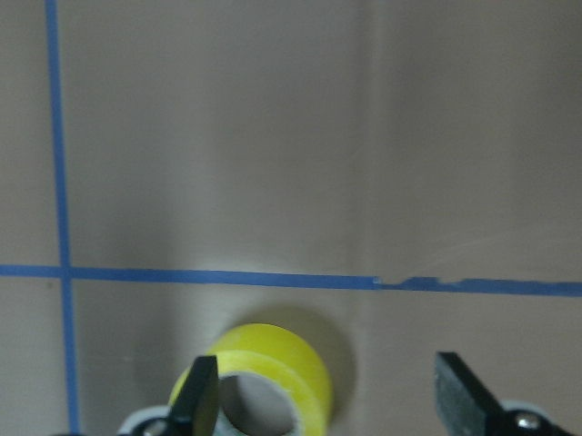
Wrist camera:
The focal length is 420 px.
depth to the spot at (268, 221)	30.9 cm
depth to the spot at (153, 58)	30.9 cm
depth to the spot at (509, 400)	29.4 cm
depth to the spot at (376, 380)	31.0 cm
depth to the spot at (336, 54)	28.5 cm
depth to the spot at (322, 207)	30.1 cm
